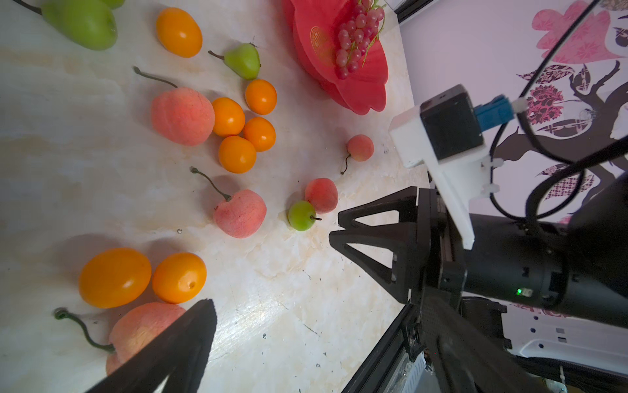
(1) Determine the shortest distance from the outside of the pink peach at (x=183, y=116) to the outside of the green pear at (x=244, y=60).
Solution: 0.070 m
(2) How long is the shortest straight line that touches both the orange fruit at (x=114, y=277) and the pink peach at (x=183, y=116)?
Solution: 0.072 m
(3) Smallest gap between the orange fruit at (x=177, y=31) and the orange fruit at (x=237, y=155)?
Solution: 0.067 m
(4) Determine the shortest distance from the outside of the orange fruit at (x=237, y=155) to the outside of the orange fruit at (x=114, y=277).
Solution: 0.083 m
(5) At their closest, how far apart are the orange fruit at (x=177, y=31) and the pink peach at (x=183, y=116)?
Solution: 0.041 m
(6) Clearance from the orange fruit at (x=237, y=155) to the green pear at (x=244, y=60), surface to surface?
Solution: 0.069 m
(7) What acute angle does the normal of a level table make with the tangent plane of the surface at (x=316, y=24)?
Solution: 89°
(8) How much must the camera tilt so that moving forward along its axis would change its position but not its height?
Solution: 44°
